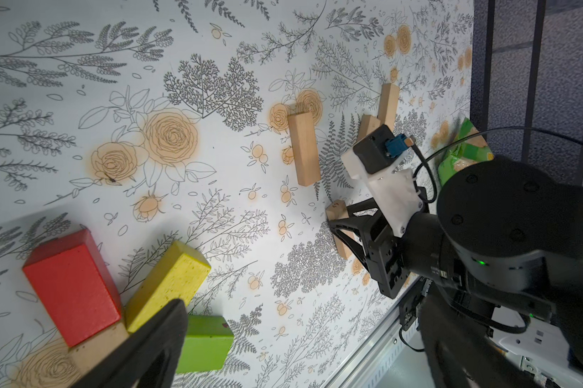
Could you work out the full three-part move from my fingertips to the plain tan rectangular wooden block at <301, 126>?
Right: 0.3 centimetres, up: 1.5 centimetres, forward: 18.5 centimetres.
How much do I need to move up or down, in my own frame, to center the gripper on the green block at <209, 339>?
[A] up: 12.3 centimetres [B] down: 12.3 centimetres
[B]
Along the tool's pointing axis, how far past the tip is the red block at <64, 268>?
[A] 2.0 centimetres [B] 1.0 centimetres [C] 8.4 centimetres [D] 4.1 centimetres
[D]
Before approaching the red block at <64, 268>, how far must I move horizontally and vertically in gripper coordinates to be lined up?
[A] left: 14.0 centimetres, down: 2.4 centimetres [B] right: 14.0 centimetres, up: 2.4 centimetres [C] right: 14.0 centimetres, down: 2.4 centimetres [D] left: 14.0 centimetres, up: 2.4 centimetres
[A]
